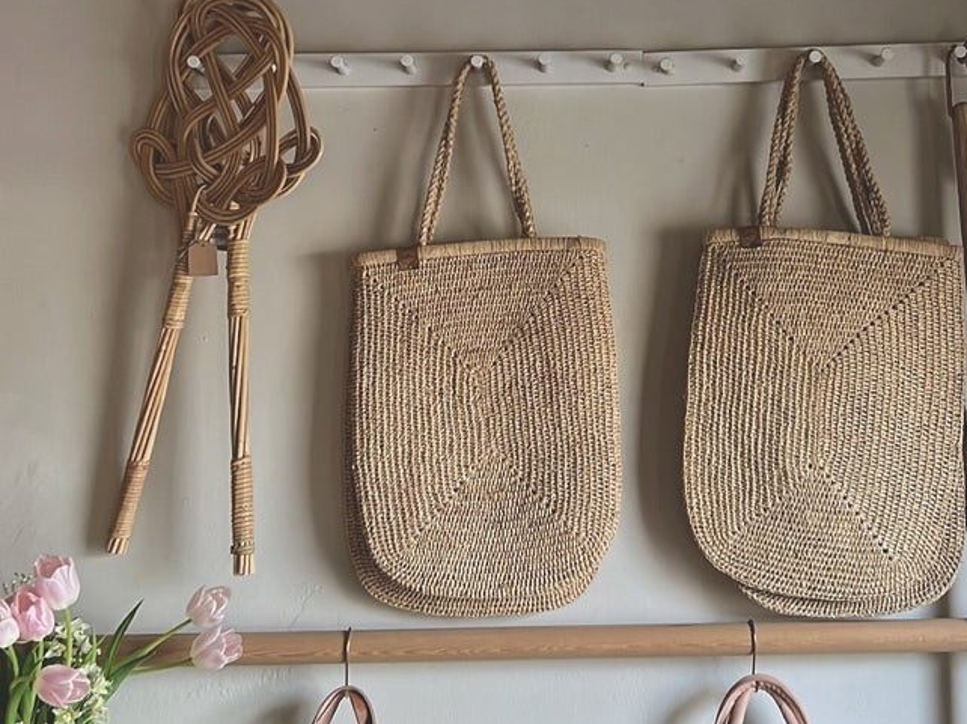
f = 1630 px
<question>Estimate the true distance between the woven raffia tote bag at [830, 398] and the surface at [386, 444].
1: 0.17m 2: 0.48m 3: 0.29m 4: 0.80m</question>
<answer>2</answer>
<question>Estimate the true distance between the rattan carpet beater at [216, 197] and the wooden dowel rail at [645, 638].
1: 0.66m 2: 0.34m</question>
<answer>1</answer>
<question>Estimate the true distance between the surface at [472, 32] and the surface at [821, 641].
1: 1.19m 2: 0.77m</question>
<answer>2</answer>
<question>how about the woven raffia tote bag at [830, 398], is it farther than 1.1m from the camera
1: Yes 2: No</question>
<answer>1</answer>
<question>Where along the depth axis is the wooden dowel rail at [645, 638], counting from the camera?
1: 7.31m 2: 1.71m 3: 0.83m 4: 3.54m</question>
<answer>2</answer>
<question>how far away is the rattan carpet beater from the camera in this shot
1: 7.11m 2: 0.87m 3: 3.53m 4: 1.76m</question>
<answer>4</answer>
